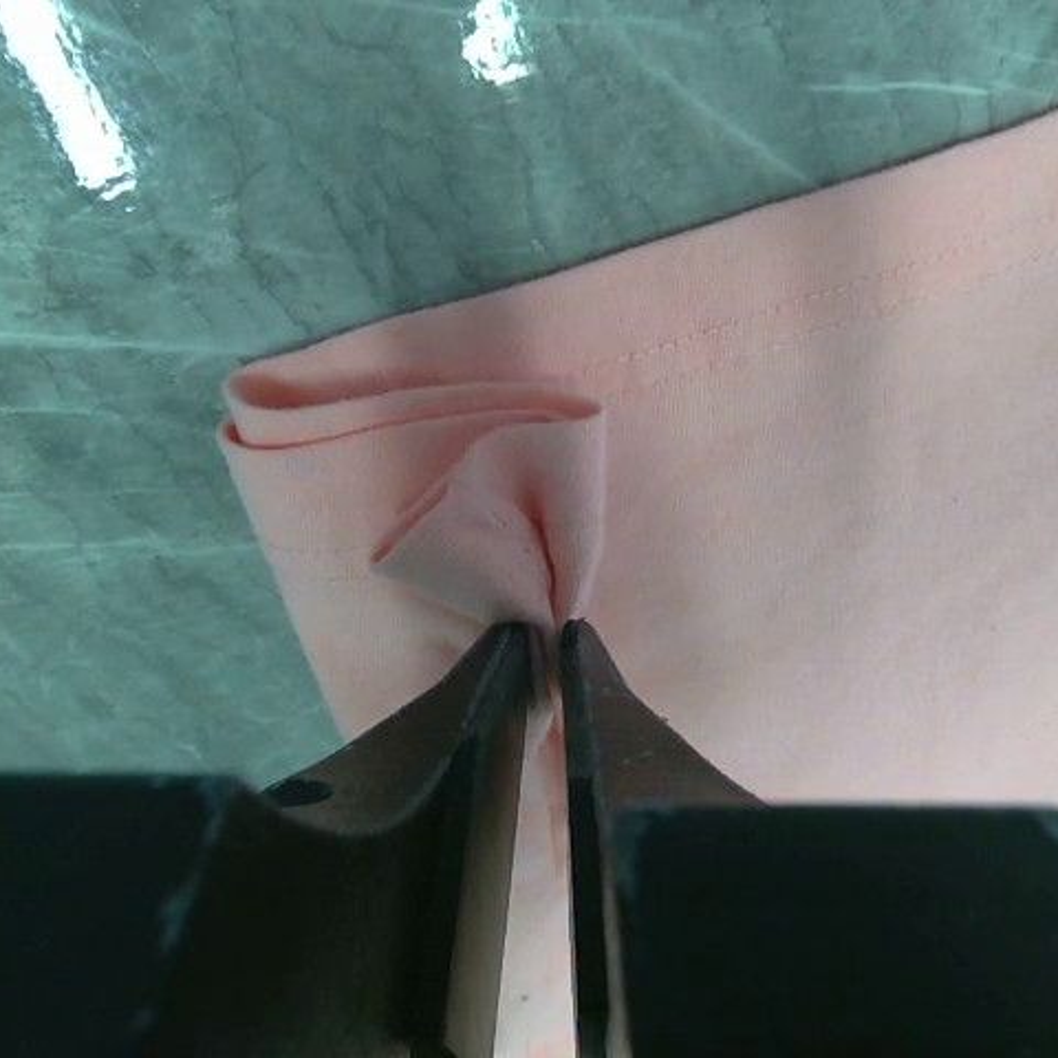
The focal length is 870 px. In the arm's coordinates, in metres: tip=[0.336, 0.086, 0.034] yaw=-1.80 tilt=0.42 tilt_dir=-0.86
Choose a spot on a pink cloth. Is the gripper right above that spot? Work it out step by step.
Pink cloth: at (935, 441)
Going straight down, the gripper lands at: (537, 615)
Offset right in the image ≈ 0.086 m
Offset up in the image ≈ 0.019 m
Image right, in the arm's axes = (cos(yaw), sin(yaw)) = (cos(-1.80), sin(-1.80)) = (-0.227, -0.974)
Image up, in the arm's axes = (-sin(yaw), cos(yaw)) = (0.974, -0.227)
Move = offset right × image right + offset up × image up = 0.086 × (-0.227, -0.974) + 0.019 × (0.974, -0.227) = (-0.001, -0.088) m
Target = tip + move = (0.336, 0.086) + (-0.001, -0.088) = (0.335, -0.002) m
Distance to move = √((-0.001)² + (-0.088)²) = 0.088 m
Lined up (within 0.02 m)? 0.088 ≥ 0.02, so no
